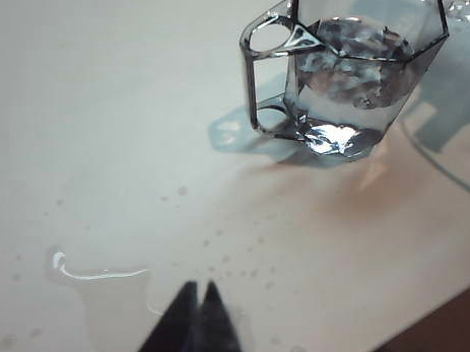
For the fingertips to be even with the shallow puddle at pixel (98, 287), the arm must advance 110 millimeters.
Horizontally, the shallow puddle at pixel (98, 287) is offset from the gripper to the left.
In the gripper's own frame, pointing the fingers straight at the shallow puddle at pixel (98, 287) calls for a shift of 72 millimeters to the left and 125 millimeters down.
